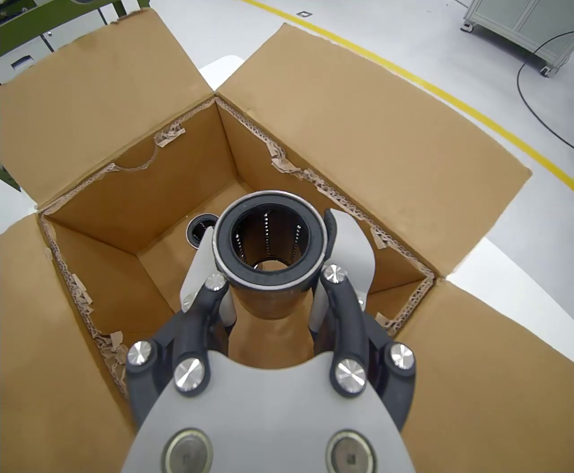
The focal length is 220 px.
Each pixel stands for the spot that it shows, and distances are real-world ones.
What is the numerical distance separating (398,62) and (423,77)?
0.796ft

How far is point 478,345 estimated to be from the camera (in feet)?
0.42

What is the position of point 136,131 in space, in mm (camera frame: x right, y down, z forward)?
(-154, -106, 228)

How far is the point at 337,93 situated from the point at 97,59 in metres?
0.25

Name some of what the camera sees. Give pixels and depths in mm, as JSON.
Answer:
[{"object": "linear bearing", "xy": [269, 280], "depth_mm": 86}]

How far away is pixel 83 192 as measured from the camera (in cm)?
21.8

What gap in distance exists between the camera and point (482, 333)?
13.1cm

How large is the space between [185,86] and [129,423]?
1.036 feet

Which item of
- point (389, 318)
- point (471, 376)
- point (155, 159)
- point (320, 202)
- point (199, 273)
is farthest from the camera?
point (155, 159)

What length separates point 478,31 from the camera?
5.745 feet

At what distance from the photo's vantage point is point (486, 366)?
0.12 meters

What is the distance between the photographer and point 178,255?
0.34m

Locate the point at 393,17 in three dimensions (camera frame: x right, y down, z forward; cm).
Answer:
(110.5, -200.5, 184.3)

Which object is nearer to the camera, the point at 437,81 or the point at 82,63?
the point at 82,63

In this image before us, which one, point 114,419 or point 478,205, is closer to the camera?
point 114,419

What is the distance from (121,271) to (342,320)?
0.29m

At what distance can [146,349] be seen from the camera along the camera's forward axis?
68 millimetres

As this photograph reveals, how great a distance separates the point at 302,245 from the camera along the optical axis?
105 millimetres
